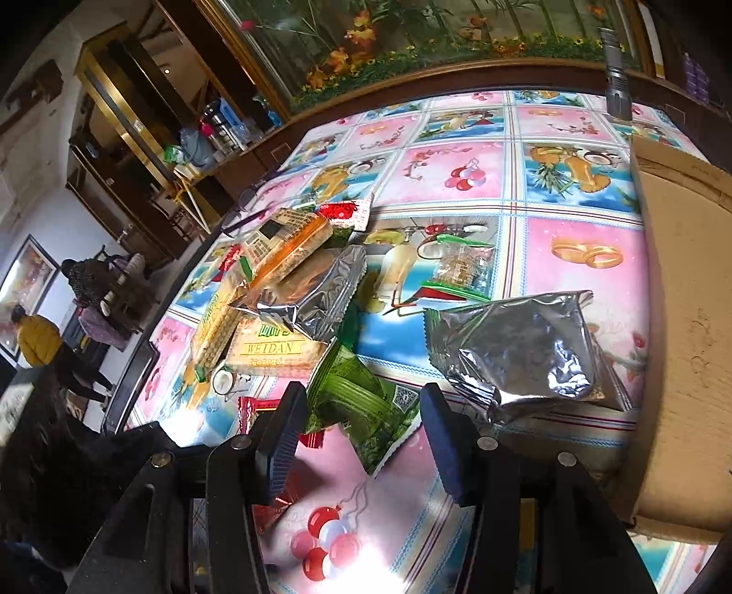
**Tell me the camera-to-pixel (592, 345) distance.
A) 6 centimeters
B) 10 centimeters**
B)

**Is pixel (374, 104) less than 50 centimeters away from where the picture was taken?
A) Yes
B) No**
B)

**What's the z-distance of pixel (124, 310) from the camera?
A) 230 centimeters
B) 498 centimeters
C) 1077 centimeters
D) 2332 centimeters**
A)

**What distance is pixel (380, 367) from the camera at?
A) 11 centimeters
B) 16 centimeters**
B)

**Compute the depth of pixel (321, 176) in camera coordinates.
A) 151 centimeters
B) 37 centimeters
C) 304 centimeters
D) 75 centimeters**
B)

